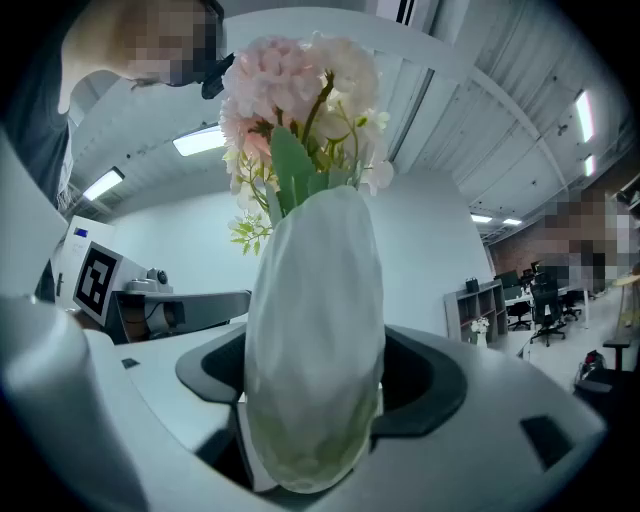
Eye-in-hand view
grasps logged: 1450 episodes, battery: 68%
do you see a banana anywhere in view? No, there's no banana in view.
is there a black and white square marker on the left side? Yes, there's a black and white marker panel on the left.
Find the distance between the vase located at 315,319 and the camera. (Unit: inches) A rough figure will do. 3 inches
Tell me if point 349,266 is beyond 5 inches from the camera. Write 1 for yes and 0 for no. 0
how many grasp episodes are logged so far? 1450 episodes
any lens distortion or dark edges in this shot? Strong fisheye distortion, dark corners
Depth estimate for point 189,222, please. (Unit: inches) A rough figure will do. 38 inches
